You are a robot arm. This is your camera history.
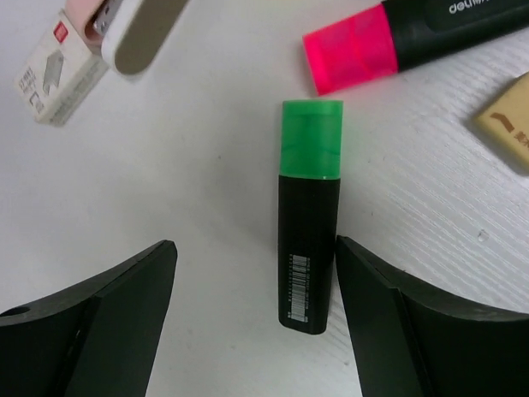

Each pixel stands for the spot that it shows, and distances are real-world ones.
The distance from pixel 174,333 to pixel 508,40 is 21.3 centimetres.
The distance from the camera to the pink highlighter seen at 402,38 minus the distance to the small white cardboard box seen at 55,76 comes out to -5.7 centimetres.
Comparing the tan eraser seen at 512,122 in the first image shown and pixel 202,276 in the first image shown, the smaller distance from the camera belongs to the tan eraser seen at 512,122 in the first image shown.
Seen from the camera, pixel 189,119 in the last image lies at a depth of 17.3 centimetres.
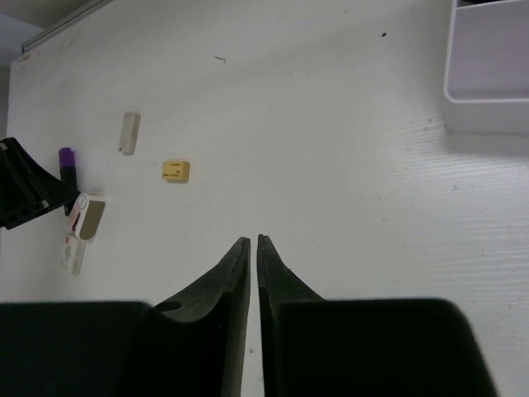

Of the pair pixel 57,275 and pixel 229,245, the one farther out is pixel 57,275.
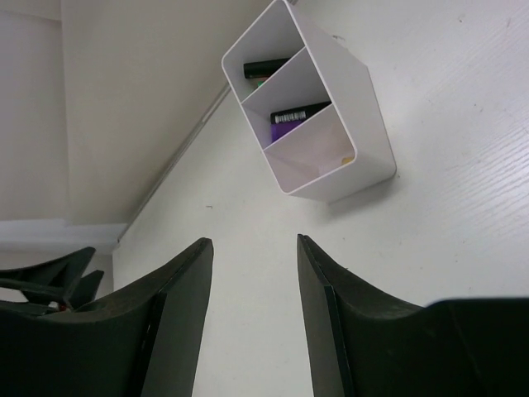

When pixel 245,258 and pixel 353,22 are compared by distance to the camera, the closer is pixel 353,22.
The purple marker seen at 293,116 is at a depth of 34.7 centimetres.
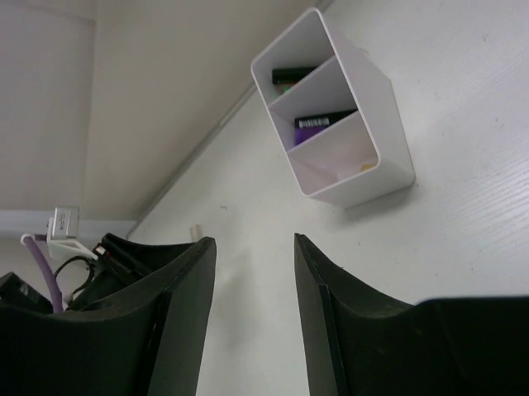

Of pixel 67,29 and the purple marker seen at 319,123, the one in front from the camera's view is the purple marker seen at 319,123.
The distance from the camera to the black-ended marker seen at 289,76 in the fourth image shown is 35.3 centimetres.
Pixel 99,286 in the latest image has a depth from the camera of 34.4 centimetres.
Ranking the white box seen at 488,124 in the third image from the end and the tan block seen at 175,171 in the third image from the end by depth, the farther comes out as the tan block.
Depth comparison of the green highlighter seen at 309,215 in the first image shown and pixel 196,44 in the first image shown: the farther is pixel 196,44 in the first image shown.
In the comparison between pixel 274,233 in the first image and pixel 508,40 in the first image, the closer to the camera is pixel 508,40 in the first image.
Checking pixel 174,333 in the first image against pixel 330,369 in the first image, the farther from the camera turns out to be pixel 174,333 in the first image.
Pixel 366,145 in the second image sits 29.3 centimetres from the camera.
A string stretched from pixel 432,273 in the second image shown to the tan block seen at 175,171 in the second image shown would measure 28.5 centimetres.
